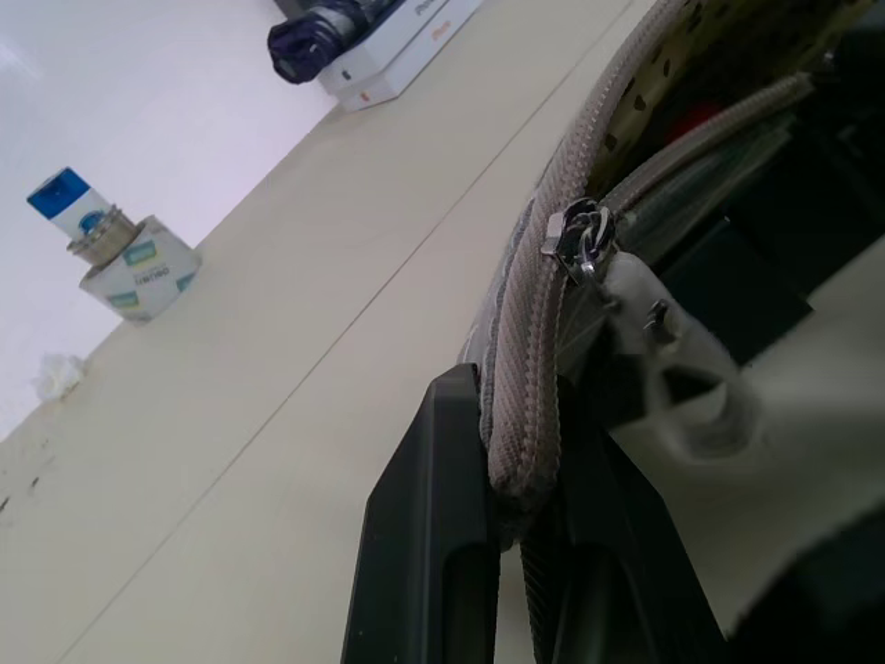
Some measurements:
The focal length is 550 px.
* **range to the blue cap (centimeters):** 45.4
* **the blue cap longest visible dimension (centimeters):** 4.1
